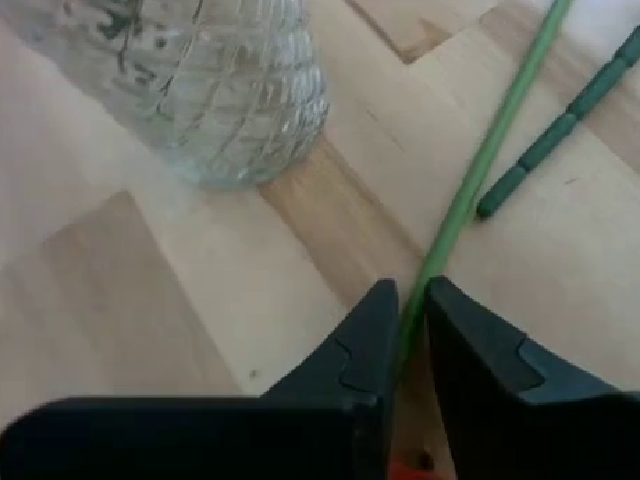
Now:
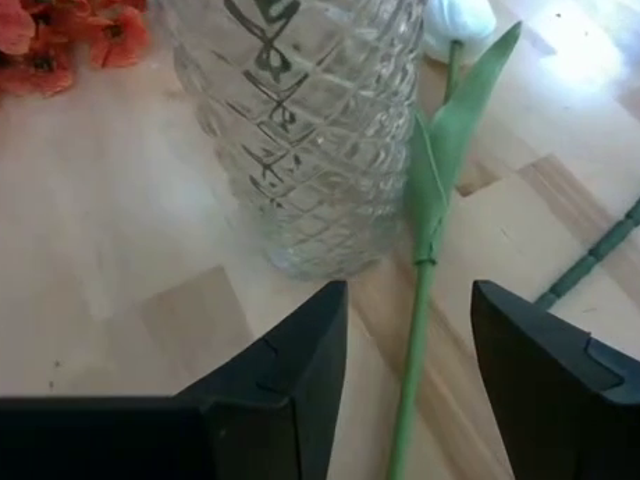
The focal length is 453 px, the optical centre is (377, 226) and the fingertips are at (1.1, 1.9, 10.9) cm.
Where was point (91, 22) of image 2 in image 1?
out of view
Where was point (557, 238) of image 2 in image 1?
[526, 97]
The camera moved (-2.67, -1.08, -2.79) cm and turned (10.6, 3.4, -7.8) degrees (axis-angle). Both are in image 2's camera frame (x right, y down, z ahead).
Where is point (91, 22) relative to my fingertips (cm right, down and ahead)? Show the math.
Same point in image 1: out of view, so can't triangulate
Depth by eye ≈ 19.1 cm
Right of the camera ≈ -12.3 cm
Down from the camera ≈ -8.7 cm
From the fingertips = (right, down, depth) − fingertips = (-12.3, -8.7, 19.1) − (1.1, 1.9, 10.9) = (-13.4, -10.6, 8.2) cm
Between the fingers? no
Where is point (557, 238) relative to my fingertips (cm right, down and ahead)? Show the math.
Same point in image 1: (526, 97)
Lens distortion: small
With the camera's turn undone = (526, 97) rotated by (-10.6, -3.4, 7.8) degrees = (503, 204)
Shift in x = 503 − 557 = -54 px
Pixels from centre = 503 − 377 = 126 px
Depth = (focal length × move right − pixels from centre × move ahead) / shift = (453 × (-2.67) − 126 × (-2.79)) / (-54) = (-1209.51 − (-351.54)) / (-54) = -857.97 / (-54) = 15.9 cm
Right of the camera = (x − centre x) × depth / focal length = (557 − 377) × 15.9 / 453 = 6.3 cm
Down from the camera = (y − centre y) × depth / focal length = (238 − 226) × 15.9 / 453 = 0.4 cm
From the fingertips = (right, down, depth) − fingertips = (6.3, 0.4, 15.9) − (1.1, 1.9, 10.9) = (5.2, -1.5, 5.0) cm
Between the fingers? no
